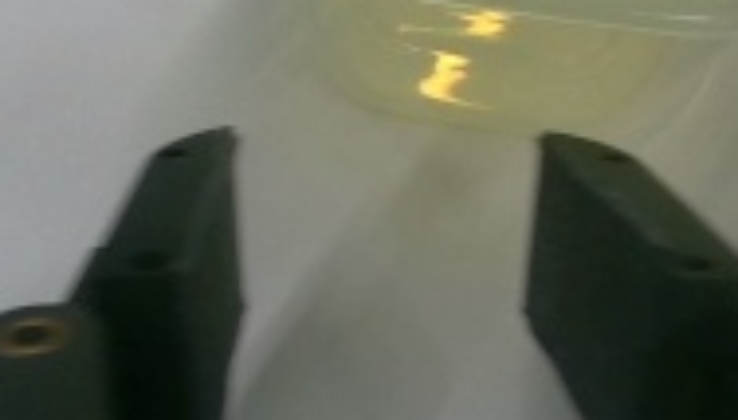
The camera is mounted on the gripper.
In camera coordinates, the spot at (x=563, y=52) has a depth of 152 millimeters.
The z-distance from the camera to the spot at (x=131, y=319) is 78 millimeters.
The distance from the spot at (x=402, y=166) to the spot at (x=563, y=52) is 37 millimeters.
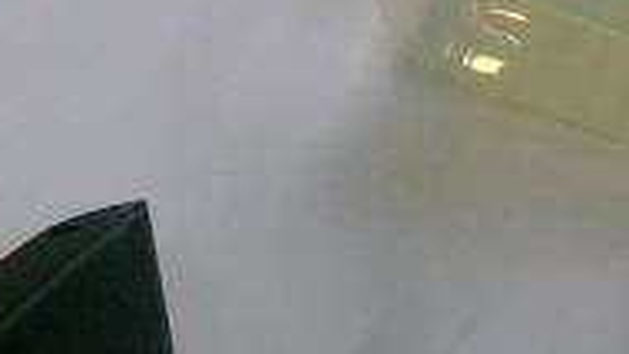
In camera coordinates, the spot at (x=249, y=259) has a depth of 148 millimeters.
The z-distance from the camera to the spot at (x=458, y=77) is 166 millimeters.
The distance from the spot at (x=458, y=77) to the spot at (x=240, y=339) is 77 millimeters.
